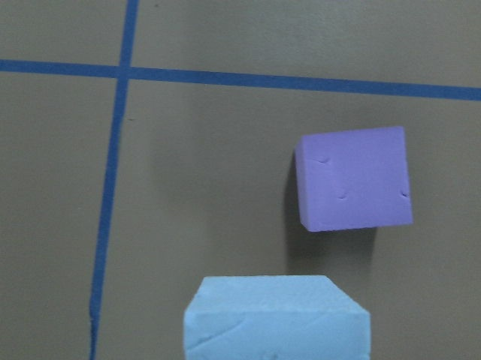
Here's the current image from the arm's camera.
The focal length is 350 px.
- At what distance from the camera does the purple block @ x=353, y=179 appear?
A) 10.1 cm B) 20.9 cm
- B)
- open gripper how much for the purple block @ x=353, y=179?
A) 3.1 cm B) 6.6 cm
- B)
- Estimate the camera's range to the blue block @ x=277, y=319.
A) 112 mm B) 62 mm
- A)
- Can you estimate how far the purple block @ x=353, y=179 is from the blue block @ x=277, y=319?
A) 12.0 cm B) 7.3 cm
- A)
